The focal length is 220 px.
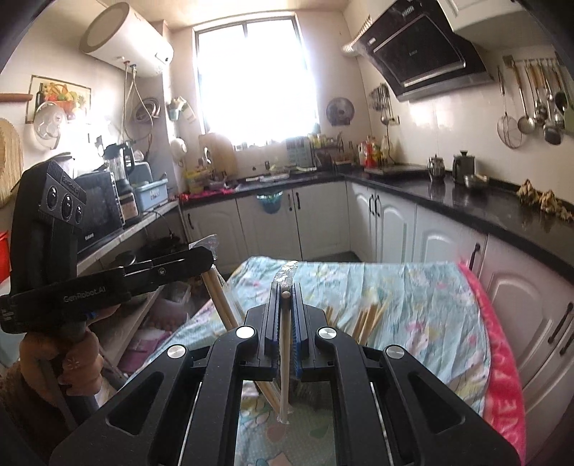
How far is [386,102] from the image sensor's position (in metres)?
1.528

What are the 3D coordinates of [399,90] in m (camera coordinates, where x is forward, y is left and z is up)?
(1.189, -0.830, 1.061)

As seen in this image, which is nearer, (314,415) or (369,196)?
(314,415)

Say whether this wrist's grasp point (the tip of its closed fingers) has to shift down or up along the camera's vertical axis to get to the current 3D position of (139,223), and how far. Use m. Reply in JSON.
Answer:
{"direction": "up", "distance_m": 0.099}

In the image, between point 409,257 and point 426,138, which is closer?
point 409,257

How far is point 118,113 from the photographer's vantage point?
1125 millimetres

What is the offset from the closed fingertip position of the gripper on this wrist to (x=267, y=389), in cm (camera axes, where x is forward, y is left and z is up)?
(2.5, 1.6, -9.5)

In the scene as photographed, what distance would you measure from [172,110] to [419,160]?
2.098 metres

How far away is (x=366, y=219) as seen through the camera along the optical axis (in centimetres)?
136.5

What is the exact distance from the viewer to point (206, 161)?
63.08 inches

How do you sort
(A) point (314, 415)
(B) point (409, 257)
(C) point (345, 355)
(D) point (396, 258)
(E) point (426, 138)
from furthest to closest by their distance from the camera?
(E) point (426, 138)
(D) point (396, 258)
(B) point (409, 257)
(A) point (314, 415)
(C) point (345, 355)

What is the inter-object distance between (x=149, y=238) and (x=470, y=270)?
1.997 meters

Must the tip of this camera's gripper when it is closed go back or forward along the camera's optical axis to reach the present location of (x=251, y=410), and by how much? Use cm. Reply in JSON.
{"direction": "forward", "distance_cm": 15.8}

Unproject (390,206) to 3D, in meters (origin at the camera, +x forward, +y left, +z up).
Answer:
(1.041, -0.545, 0.149)

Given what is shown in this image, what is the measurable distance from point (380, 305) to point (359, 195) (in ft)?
3.490

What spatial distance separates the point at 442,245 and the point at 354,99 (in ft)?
5.960

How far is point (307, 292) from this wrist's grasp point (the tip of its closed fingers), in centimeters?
48.7

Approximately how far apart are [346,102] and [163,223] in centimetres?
199.4

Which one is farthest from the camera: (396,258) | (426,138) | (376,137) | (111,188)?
(376,137)

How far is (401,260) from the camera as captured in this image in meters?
1.021

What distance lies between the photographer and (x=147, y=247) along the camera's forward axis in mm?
1392

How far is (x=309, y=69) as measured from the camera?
1.737 metres

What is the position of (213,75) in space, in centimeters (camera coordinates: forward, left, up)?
(172.0, 72.8, 162.3)

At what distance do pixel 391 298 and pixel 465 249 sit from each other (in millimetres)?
352

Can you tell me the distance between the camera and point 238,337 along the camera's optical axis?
74 millimetres

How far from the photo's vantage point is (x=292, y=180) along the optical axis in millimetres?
1591

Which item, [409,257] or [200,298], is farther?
[200,298]
